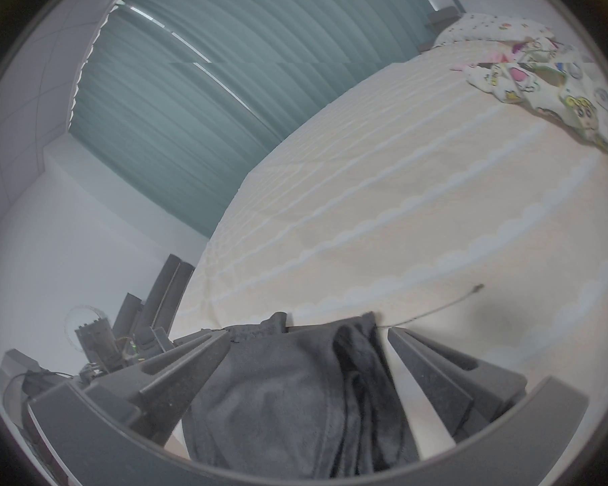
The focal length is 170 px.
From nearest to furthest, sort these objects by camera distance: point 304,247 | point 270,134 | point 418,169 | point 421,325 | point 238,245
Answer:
point 421,325
point 418,169
point 304,247
point 238,245
point 270,134

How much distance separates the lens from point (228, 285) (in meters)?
0.340

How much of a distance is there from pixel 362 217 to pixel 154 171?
7.528 ft

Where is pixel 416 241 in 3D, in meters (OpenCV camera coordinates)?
(0.098, -0.002, 0.135)

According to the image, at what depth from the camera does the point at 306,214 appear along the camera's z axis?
28.5cm

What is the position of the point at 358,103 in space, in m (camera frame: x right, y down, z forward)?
(0.193, -0.492, 0.497)

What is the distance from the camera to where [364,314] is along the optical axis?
0.129 m

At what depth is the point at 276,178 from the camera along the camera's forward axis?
0.560 m

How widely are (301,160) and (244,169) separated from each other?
1.315 m

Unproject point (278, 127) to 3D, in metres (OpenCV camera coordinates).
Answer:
(-0.213, -0.969, 1.288)

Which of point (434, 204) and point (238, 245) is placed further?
point (238, 245)

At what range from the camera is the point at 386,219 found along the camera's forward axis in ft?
0.565

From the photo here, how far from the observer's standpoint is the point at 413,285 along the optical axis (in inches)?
4.63

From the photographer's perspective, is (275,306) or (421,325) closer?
(421,325)

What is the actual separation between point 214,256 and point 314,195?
1.401 feet

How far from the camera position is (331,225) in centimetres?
22.7

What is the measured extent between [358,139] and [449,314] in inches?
13.77

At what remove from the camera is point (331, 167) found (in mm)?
330

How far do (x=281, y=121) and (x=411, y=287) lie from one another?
1.558m

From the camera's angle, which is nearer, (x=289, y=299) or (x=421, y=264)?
(x=421, y=264)

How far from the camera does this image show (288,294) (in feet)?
0.682

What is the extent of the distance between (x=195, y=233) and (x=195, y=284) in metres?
1.923

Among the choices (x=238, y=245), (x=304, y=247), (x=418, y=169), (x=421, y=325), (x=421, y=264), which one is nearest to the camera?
(x=421, y=325)
